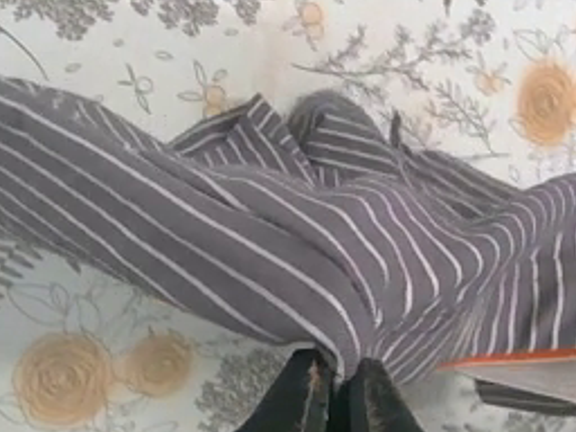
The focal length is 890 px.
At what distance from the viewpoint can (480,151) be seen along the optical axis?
45.9 centimetres

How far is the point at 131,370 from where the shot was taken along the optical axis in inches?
14.87

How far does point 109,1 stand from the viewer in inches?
14.22

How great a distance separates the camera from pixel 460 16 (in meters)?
0.446

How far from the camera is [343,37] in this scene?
41.4 cm

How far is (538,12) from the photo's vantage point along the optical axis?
1.546ft

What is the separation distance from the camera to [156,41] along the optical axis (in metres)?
0.372

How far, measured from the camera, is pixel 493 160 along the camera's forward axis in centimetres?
46.5

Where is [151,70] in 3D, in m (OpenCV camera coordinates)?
(-0.055, -0.059, 0.372)

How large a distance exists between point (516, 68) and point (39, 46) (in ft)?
0.808

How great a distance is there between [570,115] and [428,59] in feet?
0.340

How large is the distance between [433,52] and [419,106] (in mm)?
28

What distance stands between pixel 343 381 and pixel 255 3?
0.286m

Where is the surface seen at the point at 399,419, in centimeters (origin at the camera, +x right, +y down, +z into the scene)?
(1.4, 2.5, 10.7)

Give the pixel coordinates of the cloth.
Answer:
[388,248]
